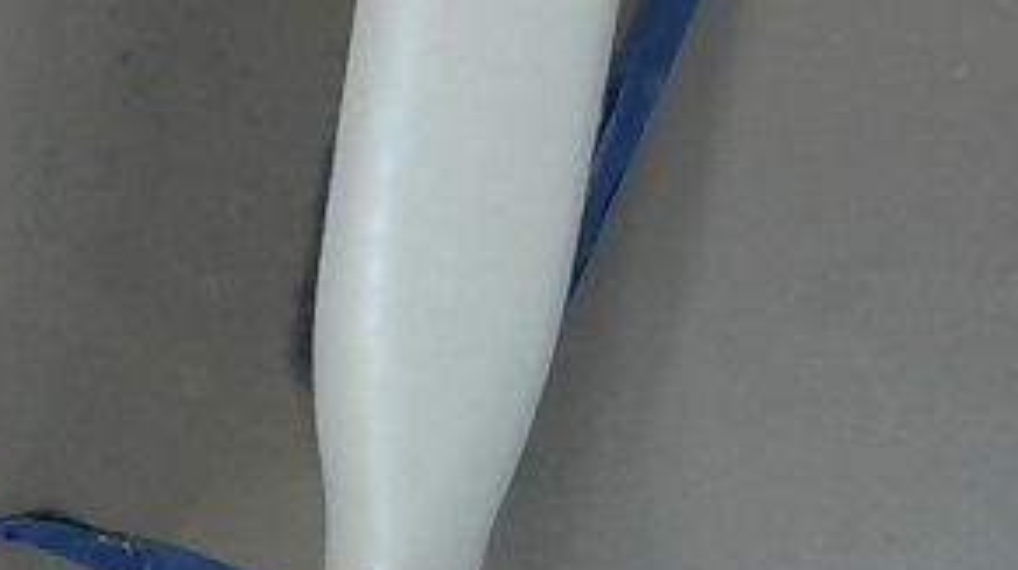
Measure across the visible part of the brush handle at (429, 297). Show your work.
Actual size ≈ 3.6 cm
Edges: (318, 279), (556, 318)
Size in the image = √((556 - 318)² + (318 - 279)²) = 241 px
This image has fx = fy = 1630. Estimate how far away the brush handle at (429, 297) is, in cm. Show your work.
Depth = focal length × actual size / size in the image = 1630 × 3.6 / 241 = 24.3 cm
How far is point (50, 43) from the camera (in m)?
0.285
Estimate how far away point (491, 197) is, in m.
0.240
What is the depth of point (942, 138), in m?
0.300
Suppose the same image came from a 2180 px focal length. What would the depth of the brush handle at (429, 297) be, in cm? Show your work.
Depth = focal length × actual size / size in the image = 2180 × 3.6 / 241 = 32.6 cm
